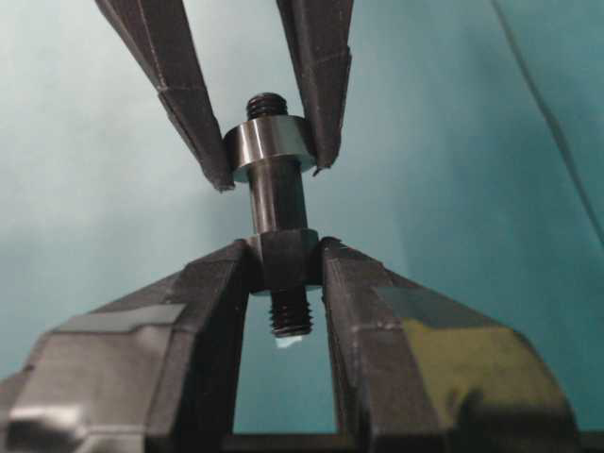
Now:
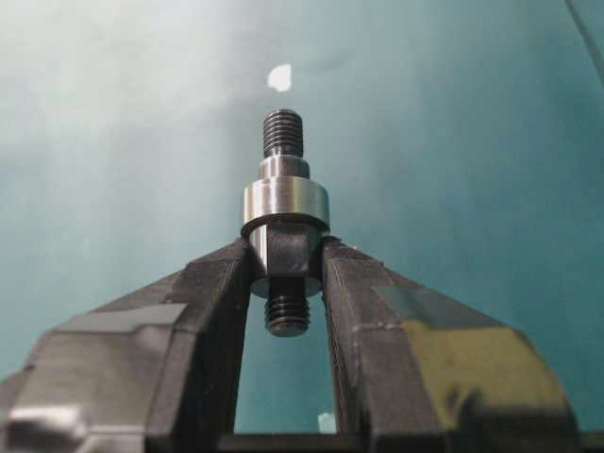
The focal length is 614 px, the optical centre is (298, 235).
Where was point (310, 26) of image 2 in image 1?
hidden
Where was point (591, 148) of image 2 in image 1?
[550, 227]
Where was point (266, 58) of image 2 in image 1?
hidden
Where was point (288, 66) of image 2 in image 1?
hidden
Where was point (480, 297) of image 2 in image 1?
hidden
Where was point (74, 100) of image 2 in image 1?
[54, 193]
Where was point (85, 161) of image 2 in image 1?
[66, 254]
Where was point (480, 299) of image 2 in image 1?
hidden
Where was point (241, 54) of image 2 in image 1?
hidden
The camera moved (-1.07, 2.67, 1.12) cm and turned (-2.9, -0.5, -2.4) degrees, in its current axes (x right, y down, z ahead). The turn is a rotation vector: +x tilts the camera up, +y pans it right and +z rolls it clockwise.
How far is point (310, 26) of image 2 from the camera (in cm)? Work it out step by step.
In image 1: hidden, so can't triangulate
Depth by eye ≈ 33.6 cm
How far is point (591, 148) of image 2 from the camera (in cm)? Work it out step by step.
In image 1: (550, 227)
Lens distortion: small
Without the rotation = (550, 227) rotated by (2.9, 0.5, 2.4) degrees = (557, 207)
Disparity in y = 207 - 148 = 59 px
Pixels from centre = 207 - 235 = -28 px
Depth = (focal length × move down - pixels from centre × move ahead) / disparity = (614 × 2.67 - (-28) × 1.12) / 59 = (1639.38 - (-31.36)) / 59 = 1670.74 / 59 = 28.3 cm
